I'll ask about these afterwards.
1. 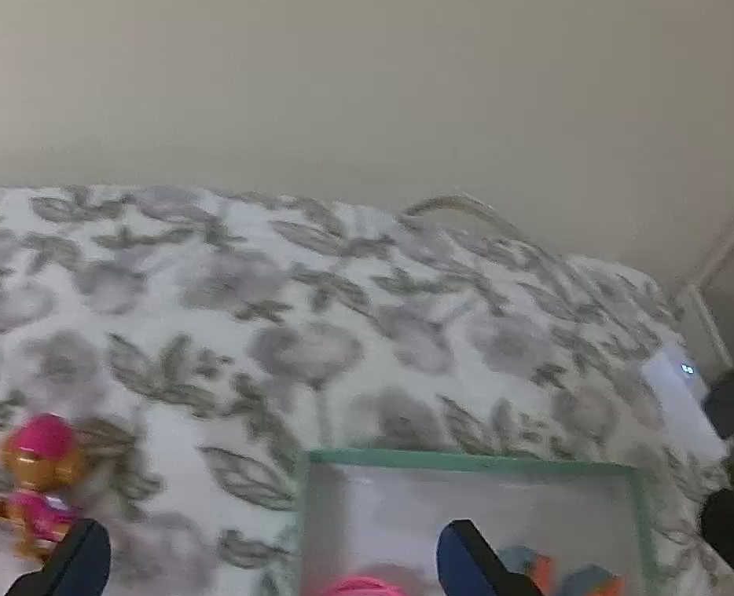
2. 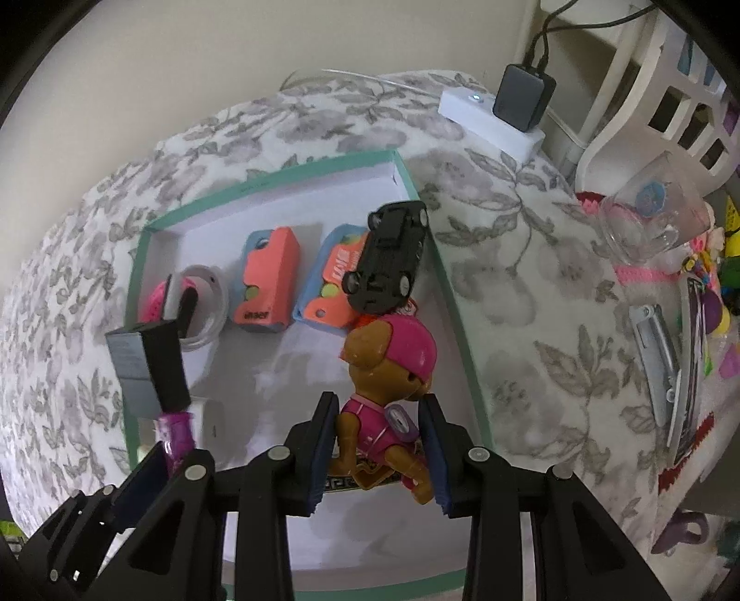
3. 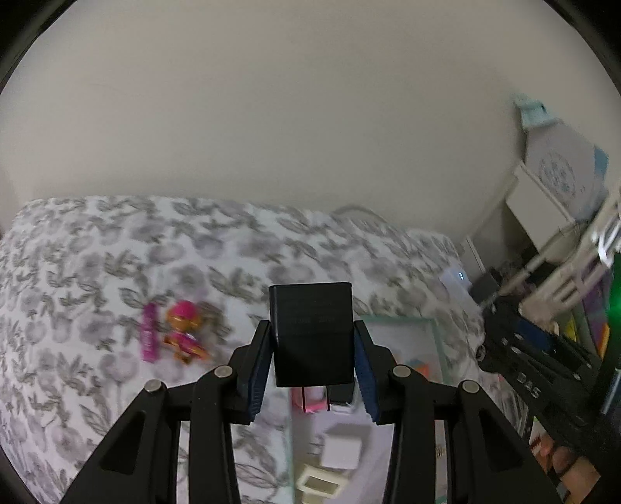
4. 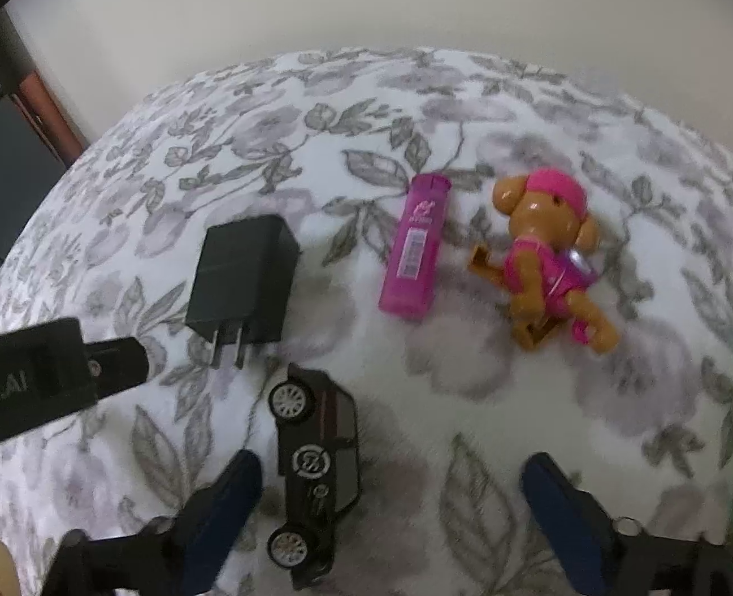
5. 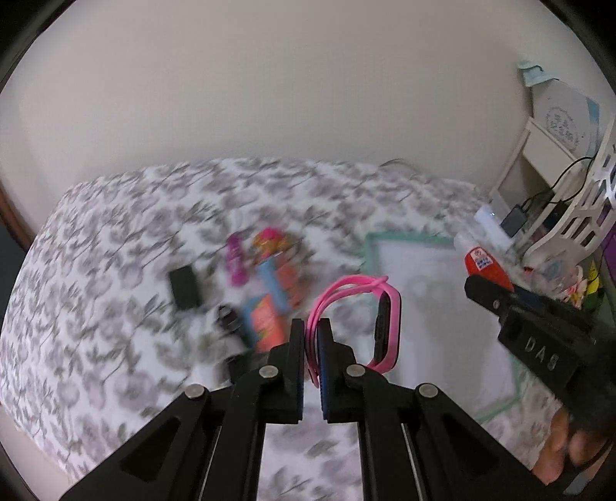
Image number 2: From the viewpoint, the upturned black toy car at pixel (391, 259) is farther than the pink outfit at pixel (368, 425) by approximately 4.0 cm.
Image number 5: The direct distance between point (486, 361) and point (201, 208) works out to 54.2 cm.
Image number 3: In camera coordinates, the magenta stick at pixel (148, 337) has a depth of 24.5 cm.
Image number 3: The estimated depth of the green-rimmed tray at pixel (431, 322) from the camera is 34.1 cm.
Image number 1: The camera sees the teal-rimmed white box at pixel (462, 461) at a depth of 25.1 cm.
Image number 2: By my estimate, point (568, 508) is 5.0 cm from the camera.
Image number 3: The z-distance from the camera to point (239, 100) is 31.6 cm.
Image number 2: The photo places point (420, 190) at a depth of 21.3 cm.
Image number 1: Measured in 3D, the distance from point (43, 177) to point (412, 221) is 34.5 cm.
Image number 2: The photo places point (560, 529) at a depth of 4.5 cm.
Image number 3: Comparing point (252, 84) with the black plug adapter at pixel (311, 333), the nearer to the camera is the black plug adapter at pixel (311, 333).
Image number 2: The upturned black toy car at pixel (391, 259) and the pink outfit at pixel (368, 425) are 8.6 cm apart.
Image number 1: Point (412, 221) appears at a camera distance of 42.4 cm.
